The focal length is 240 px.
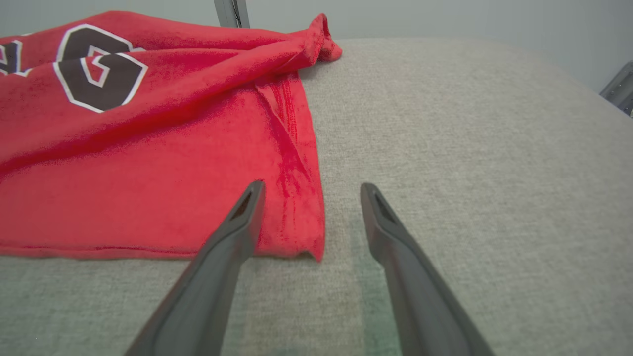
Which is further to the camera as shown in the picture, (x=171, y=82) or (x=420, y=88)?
(x=420, y=88)

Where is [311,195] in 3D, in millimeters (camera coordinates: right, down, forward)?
(-2, 10, 120)

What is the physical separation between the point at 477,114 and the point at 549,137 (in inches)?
1.89

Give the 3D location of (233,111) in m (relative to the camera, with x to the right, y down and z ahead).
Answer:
(-0.055, -0.043, 0.162)

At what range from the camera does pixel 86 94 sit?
0.145 m

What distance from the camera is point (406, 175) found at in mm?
135

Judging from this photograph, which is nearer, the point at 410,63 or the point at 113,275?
the point at 113,275

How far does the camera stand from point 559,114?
0.180m

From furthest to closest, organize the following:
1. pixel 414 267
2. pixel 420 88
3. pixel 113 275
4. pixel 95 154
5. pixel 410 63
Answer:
pixel 410 63, pixel 420 88, pixel 95 154, pixel 113 275, pixel 414 267

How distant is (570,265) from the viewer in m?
0.104

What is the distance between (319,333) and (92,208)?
12.0 centimetres

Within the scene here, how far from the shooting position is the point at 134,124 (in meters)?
0.140

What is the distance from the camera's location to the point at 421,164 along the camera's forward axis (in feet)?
0.460

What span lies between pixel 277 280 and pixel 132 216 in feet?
0.249

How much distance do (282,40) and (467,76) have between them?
16.5cm

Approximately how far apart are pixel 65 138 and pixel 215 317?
5.53 inches

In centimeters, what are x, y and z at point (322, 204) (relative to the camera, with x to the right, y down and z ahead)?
(0.3, 1.4, 11.8)

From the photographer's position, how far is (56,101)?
139mm

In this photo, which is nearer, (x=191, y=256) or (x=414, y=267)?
(x=414, y=267)

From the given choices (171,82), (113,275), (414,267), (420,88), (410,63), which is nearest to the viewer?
(414,267)

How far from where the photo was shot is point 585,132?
0.167 metres

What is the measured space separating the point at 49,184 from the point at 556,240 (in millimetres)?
256

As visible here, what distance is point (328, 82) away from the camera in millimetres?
198
